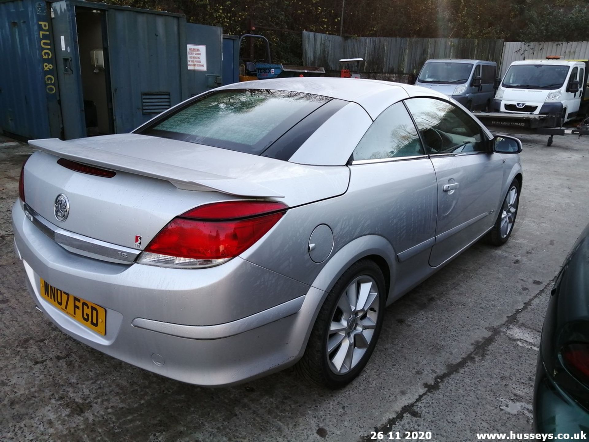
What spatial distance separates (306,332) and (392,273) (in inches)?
31.2

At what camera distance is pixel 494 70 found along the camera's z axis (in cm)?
1468

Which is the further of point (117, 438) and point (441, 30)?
point (441, 30)

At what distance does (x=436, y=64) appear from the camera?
44.8 ft

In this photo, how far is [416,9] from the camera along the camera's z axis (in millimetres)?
23391

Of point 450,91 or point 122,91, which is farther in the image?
point 450,91

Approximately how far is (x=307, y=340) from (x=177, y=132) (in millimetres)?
1427

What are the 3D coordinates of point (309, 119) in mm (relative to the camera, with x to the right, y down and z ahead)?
(77, -526, 2473)

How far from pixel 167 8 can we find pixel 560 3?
59.9 feet

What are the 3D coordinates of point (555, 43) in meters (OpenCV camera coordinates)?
(10.73, -7.30, 19.64)

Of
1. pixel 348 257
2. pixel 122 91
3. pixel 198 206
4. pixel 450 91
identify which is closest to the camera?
pixel 198 206

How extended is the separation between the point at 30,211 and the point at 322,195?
143 cm

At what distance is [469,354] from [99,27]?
7.57m

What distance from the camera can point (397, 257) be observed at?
2.67 m

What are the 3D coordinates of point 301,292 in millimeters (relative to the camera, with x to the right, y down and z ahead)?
(28, 299, 2010)

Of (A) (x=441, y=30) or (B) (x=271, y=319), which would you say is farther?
(A) (x=441, y=30)

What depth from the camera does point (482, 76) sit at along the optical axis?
13.6 meters

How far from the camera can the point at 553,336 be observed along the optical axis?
1.58 metres

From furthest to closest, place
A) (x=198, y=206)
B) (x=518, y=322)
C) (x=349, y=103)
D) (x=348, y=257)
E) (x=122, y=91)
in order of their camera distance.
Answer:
(x=122, y=91)
(x=518, y=322)
(x=349, y=103)
(x=348, y=257)
(x=198, y=206)

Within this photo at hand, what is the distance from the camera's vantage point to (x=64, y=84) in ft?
23.6

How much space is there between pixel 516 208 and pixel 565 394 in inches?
142

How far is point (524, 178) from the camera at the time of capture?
7648 mm

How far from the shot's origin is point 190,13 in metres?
16.4
